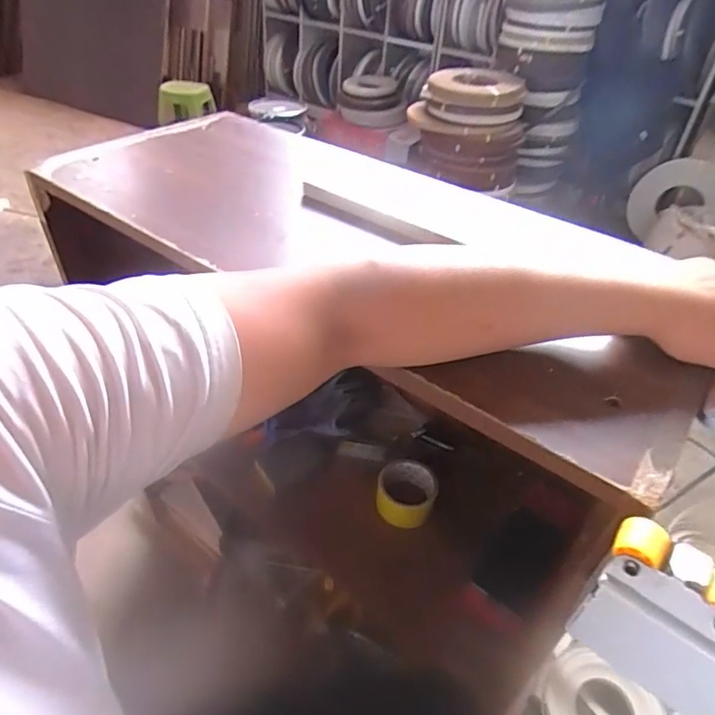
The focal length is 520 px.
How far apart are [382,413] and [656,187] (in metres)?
2.282

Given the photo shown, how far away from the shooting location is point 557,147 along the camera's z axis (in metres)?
2.575

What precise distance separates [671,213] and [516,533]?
2.101 meters

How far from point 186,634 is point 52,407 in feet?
2.166

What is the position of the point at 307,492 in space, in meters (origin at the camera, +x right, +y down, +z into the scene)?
(-0.081, 0.216, 0.833)

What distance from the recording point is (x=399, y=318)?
35.6 centimetres

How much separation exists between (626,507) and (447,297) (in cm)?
18.0

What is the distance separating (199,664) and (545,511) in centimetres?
53.7

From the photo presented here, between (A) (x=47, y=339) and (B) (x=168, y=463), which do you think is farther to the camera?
(B) (x=168, y=463)

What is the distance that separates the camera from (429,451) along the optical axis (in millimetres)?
877

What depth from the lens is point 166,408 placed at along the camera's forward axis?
0.878 feet

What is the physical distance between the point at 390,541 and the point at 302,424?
0.766 feet

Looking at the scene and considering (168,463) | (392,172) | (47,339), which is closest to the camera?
(47,339)

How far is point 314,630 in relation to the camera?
29.18 inches

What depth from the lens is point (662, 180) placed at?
247.8 cm

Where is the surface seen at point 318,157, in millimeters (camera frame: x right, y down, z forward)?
(-57, -292, 760)

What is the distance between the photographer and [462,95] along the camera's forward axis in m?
2.146

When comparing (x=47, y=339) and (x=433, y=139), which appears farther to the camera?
(x=433, y=139)

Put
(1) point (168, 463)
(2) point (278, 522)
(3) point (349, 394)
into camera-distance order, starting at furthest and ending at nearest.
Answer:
1. (3) point (349, 394)
2. (2) point (278, 522)
3. (1) point (168, 463)

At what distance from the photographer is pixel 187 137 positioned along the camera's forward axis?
2.649ft

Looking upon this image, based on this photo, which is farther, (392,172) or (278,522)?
(278,522)

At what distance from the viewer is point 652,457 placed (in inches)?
14.19

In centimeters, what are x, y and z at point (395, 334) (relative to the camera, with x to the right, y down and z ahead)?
(2.7, -1.6, 36.7)
